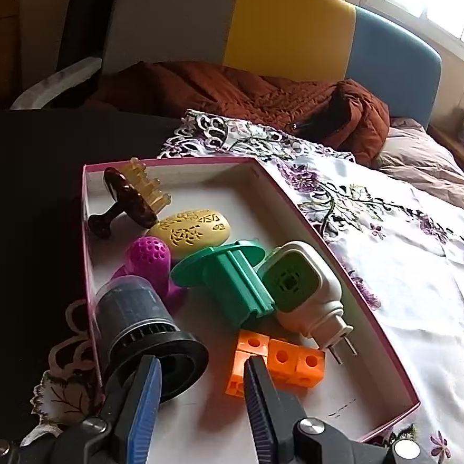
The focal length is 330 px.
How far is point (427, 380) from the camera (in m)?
0.221
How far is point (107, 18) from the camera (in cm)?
77.9
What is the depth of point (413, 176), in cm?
61.0
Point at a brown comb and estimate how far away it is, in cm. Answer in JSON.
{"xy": [130, 194], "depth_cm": 23.7}
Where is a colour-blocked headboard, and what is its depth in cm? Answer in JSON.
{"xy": [288, 31], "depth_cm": 74.0}
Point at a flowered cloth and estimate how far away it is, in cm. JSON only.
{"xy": [419, 290], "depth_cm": 30.2}
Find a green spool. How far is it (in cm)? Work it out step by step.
Position in the image: (230, 284)
Opposite edges: (215, 246), (227, 319)
Apparent size = √((227 − 215)² + (319 − 246)²) = 74 px
Physical size ≈ 5.0 cm
Depth = focal length × physical size / apparent size = 330 × 5.0 / 74 = 22.3 cm
